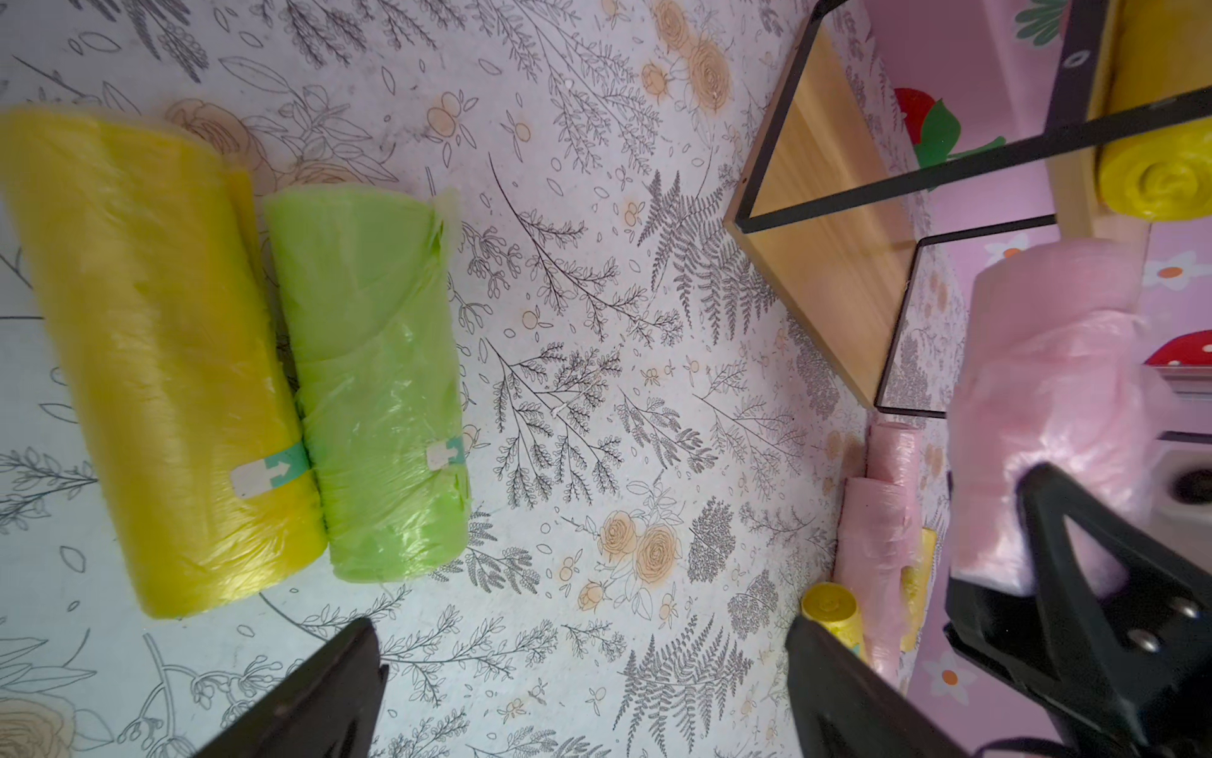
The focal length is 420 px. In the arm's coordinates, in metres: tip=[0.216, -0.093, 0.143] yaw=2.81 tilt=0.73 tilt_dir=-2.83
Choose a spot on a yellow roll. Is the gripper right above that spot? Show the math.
Yellow roll: at (128, 214)
Where the gripper would land: (459, 520)
Error right in the image ≈ -0.085 m
Error up in the image ≈ 0.094 m
Image right, in the arm's axes = (cos(yaw), sin(yaw)) = (cos(2.81), sin(2.81)) = (-0.946, 0.326)
Image up, in the arm's axes = (-sin(yaw), cos(yaw)) = (-0.326, -0.946)
Move = error right × image right + error up × image up = -0.085 × (-0.946, 0.326) + 0.094 × (-0.326, -0.946) = (0.050, -0.117) m
Goal = tip + move = (0.216, -0.093) + (0.050, -0.117) = (0.266, -0.210) m
Distance to move = √(0.050² + (-0.117)²) = 0.127 m
Lined up (within 0.02 m)? 0.127 ≥ 0.02, so no
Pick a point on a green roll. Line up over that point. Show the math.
Green roll: at (360, 240)
Where the gripper would land: (459, 520)
Error right in the image ≈ -0.031 m
Error up in the image ≈ 0.097 m
Image right, in the arm's axes = (cos(yaw), sin(yaw)) = (cos(2.81), sin(2.81)) = (-0.946, 0.326)
Image up, in the arm's axes = (-sin(yaw), cos(yaw)) = (-0.326, -0.946)
Move = error right × image right + error up × image up = -0.031 × (-0.946, 0.326) + 0.097 × (-0.326, -0.946) = (-0.002, -0.102) m
Goal = tip + move = (0.216, -0.093) + (-0.002, -0.102) = (0.214, -0.195) m
Distance to move = √((-0.002)² + (-0.102)²) = 0.102 m
Lined up before moving (within 0.02 m)? 0.102 ≥ 0.02, so no
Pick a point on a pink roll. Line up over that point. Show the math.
Pink roll: at (873, 538)
Where the gripper would land: (459, 520)
Error right in the image ≈ 0.401 m
Error up in the image ≈ -0.100 m
Image right, in the arm's axes = (cos(yaw), sin(yaw)) = (cos(2.81), sin(2.81)) = (-0.946, 0.326)
Image up, in the arm's axes = (-sin(yaw), cos(yaw)) = (-0.326, -0.946)
Move = error right × image right + error up × image up = 0.401 × (-0.946, 0.326) + (-0.100) × (-0.326, -0.946) = (-0.347, 0.225) m
Goal = tip + move = (0.216, -0.093) + (-0.347, 0.225) = (-0.131, 0.132) m
Distance to move = √((-0.347)² + 0.225²) = 0.414 m
Lined up before moving (within 0.02 m)? 0.414 ≥ 0.02, so no
